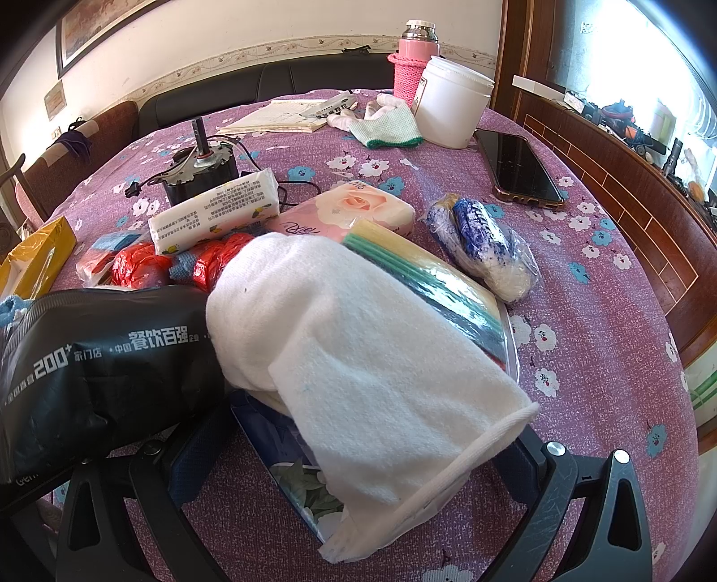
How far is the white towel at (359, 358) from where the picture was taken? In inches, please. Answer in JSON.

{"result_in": 2.5}

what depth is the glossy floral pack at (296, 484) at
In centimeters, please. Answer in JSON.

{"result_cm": 7.2}

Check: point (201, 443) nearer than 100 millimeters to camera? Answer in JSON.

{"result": true}

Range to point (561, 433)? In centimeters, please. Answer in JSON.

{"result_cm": 9.7}

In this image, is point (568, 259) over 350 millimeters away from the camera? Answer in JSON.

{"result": false}

